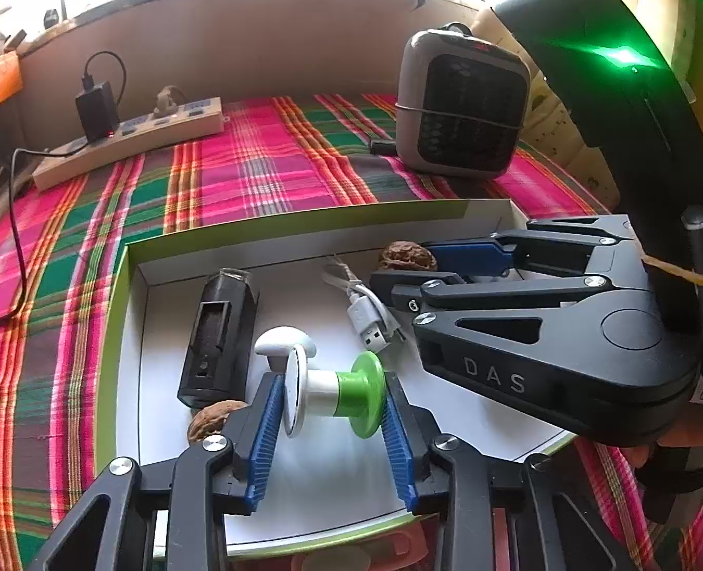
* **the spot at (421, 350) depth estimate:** 10.1 centimetres
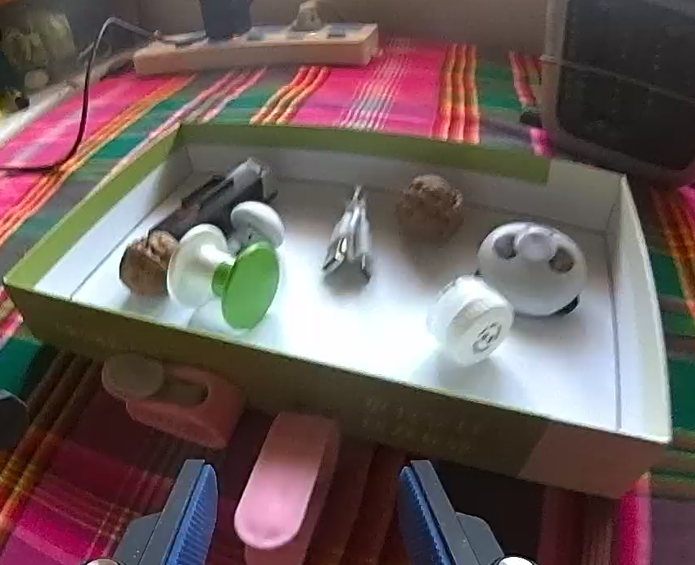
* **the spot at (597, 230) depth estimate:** 23.3 centimetres
